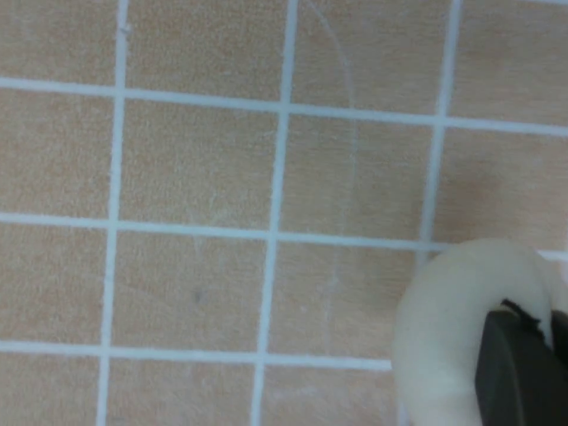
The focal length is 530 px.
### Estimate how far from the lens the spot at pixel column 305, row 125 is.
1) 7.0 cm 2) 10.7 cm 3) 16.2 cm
3)

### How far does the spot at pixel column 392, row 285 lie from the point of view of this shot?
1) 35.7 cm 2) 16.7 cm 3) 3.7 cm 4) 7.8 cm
2)

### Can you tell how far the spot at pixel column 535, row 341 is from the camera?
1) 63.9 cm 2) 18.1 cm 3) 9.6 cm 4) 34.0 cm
3)

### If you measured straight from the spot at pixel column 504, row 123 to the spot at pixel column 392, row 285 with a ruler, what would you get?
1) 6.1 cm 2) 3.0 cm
1)

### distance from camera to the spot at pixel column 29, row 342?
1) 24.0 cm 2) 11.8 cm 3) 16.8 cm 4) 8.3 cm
3)

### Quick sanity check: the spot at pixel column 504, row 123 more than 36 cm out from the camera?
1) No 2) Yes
1)

